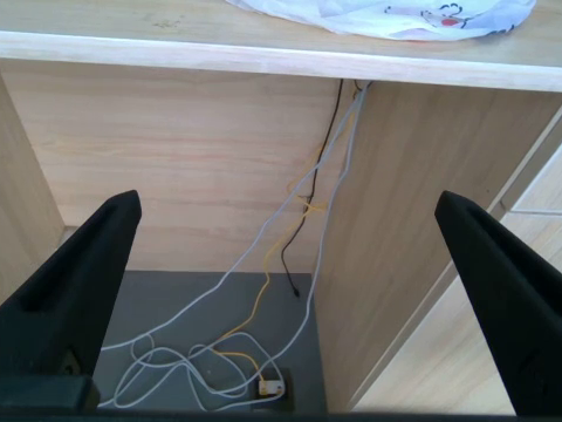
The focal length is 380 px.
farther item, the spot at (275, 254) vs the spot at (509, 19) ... the spot at (275, 254)
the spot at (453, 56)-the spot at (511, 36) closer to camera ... the spot at (453, 56)
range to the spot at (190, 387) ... 104 centimeters
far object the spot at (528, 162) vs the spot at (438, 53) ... the spot at (528, 162)
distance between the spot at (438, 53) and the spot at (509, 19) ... 9 centimeters
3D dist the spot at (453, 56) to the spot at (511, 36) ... 9 centimeters
